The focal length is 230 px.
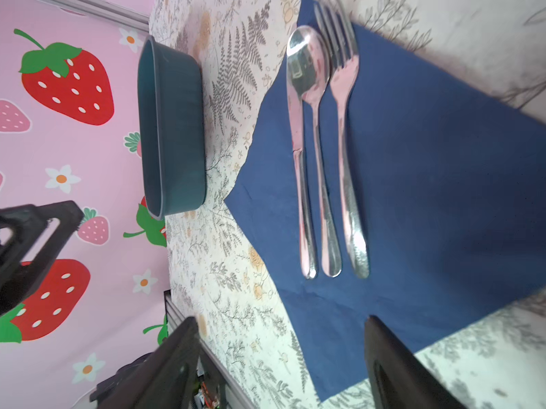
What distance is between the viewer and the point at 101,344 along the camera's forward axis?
0.61 meters

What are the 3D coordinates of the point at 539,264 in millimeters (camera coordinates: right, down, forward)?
(101, 21, 83)

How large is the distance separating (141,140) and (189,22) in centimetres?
20.6

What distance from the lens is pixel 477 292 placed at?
9.8 cm

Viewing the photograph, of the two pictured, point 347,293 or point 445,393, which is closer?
point 445,393

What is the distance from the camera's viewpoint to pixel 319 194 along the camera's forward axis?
170 millimetres

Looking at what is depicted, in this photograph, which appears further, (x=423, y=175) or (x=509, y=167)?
(x=423, y=175)

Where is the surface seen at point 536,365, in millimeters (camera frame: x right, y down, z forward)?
(104, 59, 88)

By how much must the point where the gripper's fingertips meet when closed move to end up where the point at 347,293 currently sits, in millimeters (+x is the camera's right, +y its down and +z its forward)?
(49, 9, 62)

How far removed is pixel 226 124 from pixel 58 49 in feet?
1.96

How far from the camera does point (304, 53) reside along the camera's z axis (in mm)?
152

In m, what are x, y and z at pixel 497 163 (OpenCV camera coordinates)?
(0.092, -0.016, 0.090)

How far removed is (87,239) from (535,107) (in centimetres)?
76.8

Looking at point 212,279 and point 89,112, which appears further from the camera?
point 89,112

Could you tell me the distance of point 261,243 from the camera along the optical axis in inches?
9.38

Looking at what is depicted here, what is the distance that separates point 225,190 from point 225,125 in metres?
0.08

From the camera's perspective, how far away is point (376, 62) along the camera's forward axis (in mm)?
126

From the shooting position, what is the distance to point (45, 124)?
55.6cm

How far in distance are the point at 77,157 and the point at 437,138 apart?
74.4 cm

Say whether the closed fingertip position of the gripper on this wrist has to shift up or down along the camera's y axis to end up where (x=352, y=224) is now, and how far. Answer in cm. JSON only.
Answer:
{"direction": "up", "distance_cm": 3.7}

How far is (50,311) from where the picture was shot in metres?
0.55

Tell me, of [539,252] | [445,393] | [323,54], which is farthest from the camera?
[323,54]

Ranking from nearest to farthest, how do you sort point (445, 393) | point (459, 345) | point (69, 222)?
point (445, 393) < point (459, 345) < point (69, 222)

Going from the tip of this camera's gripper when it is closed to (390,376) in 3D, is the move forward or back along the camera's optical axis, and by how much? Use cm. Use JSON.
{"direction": "back", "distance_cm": 2.2}

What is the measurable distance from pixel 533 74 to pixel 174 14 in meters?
0.54

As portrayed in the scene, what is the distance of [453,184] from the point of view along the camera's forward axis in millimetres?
102

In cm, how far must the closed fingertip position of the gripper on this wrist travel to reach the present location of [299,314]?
11.5
